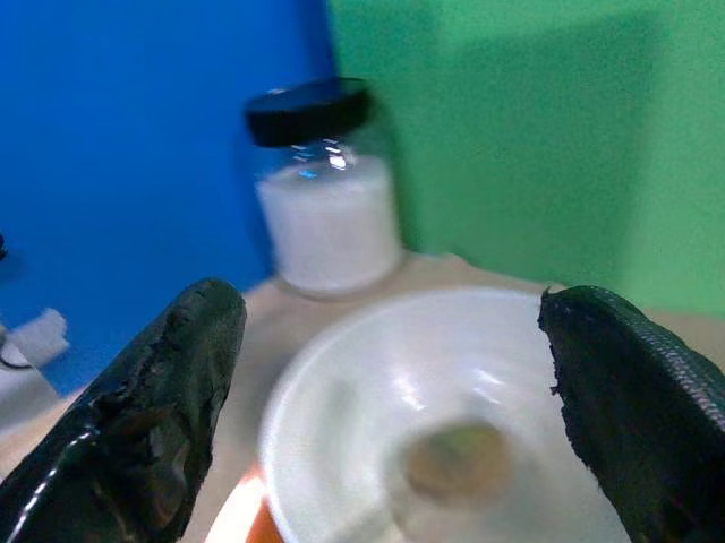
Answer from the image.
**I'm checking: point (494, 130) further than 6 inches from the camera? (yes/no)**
yes

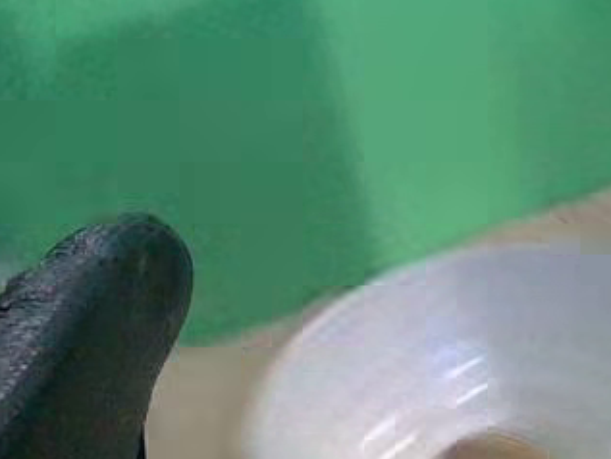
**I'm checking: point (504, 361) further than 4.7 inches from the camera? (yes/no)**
yes

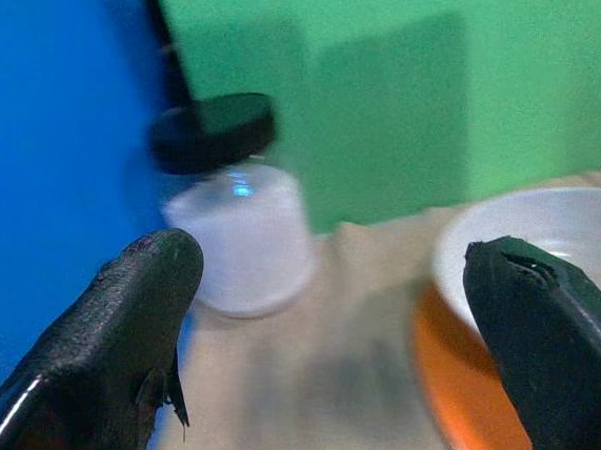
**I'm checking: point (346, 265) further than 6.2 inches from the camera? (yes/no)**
yes

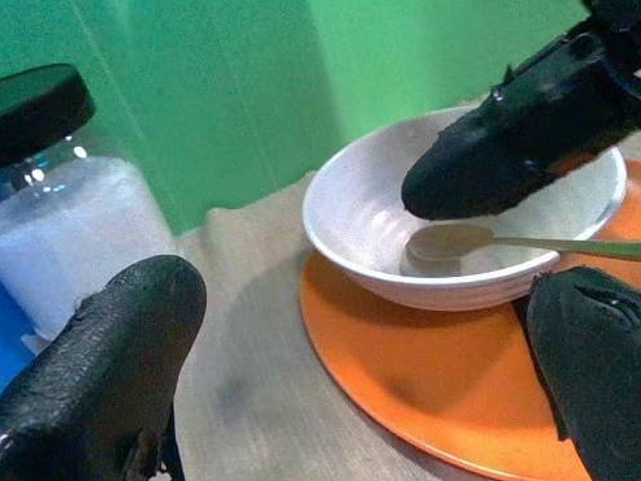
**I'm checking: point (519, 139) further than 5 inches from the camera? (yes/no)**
yes

